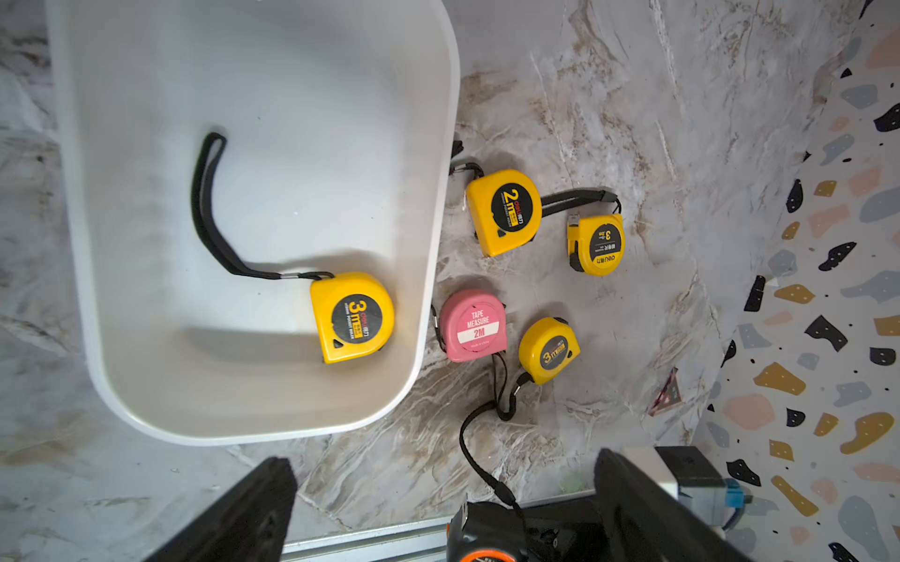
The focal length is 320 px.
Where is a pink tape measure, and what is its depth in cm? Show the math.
Pixel: (473, 314)
Edge pixels: (464, 290), (478, 358)
Apparent size = sqrt((478 - 464)^2 + (358 - 290)^2) = 69 px
Actual size ≈ 6.0 cm
Depth = focal length * actual size / apparent size = 320 * 6.0 / 69 = 27.8 cm
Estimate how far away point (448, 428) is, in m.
0.32
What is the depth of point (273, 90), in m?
0.19
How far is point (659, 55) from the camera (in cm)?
29.6
